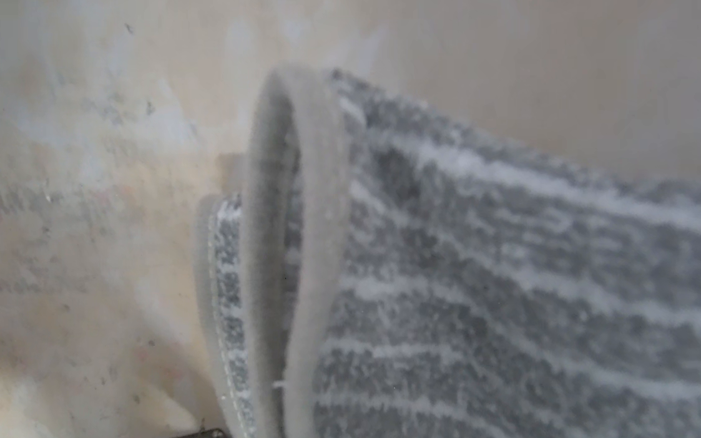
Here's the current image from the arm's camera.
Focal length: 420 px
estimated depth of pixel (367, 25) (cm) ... 10
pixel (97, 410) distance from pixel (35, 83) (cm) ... 12
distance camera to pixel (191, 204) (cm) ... 12
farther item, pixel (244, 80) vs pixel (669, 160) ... pixel (244, 80)
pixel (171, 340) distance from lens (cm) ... 14
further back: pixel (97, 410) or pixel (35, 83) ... pixel (97, 410)
